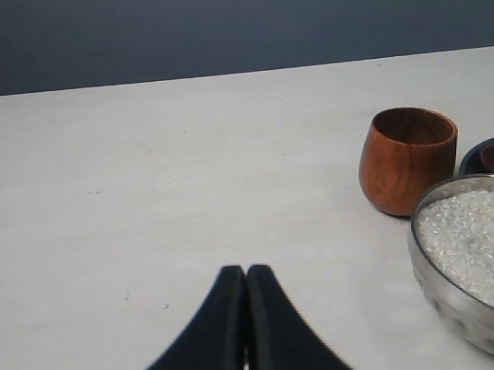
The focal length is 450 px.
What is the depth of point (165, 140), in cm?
52.4
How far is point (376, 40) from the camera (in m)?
0.970
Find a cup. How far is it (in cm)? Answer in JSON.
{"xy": [408, 156], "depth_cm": 35.1}
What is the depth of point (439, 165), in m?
0.358
